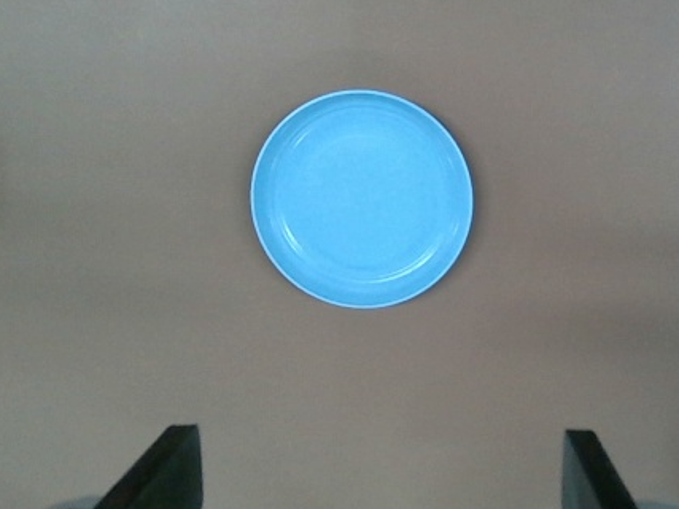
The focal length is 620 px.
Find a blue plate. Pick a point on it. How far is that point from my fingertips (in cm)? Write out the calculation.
Where the fingertips would meet: at (388, 444), depth ≈ 16.4 cm
Blue plate: at (363, 198), depth ≈ 56.5 cm
Ahead = object depth − fingertip depth = 56.5 − 16.4 = 40.1 cm
Right of the fingertips ≈ -4.9 cm
Down from the fingertips ≈ -8.0 cm
Straight-line distance = √(ahead² + right² + down²) = √(40.1² + (-4.9)² + (-8.0)²) = 41.2 cm
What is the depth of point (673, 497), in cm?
62.9
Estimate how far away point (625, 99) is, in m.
0.544
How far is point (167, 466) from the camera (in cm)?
13.0
